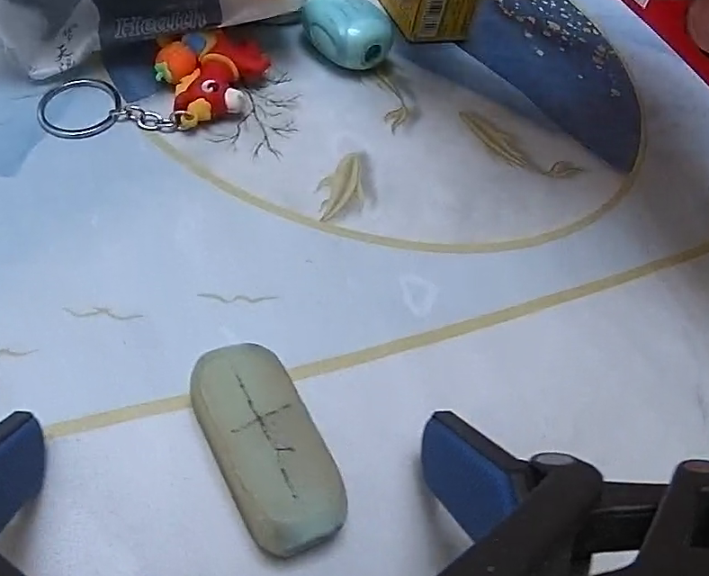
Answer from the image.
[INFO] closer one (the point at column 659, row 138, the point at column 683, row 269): The point at column 683, row 269.
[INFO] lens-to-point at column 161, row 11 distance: 0.220 m.
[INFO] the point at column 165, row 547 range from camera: 0.147 m.
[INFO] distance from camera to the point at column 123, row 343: 0.173 m.
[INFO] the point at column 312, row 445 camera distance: 0.153 m.
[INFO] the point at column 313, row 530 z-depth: 0.144 m.
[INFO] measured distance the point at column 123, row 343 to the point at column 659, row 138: 0.244 m.
